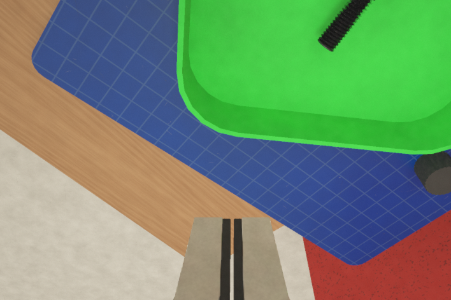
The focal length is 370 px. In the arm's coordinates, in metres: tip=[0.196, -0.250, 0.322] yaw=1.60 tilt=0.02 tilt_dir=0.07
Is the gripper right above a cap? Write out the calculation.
Cap: at (438, 173)
Going straight down, the gripper lands at: (233, 7)
Error right in the image ≈ 0.197 m
Error up in the image ≈ -0.145 m
Image right, in the arm's axes = (cos(yaw), sin(yaw)) = (cos(1.60), sin(1.60)) = (-0.029, 1.000)
Image up, in the arm's axes = (-sin(yaw), cos(yaw)) = (-1.000, -0.029)
Move = error right × image right + error up × image up = 0.197 × (-0.029, 1.000) + (-0.145) × (-1.000, -0.029) = (0.139, 0.201) m
New position = tip + move = (0.196, -0.250) + (0.139, 0.201) = (0.335, -0.049) m
Length of the move = √(0.139² + 0.201²) = 0.244 m
Lined up (within 0.02 m)? 0.244 ≥ 0.02, so no
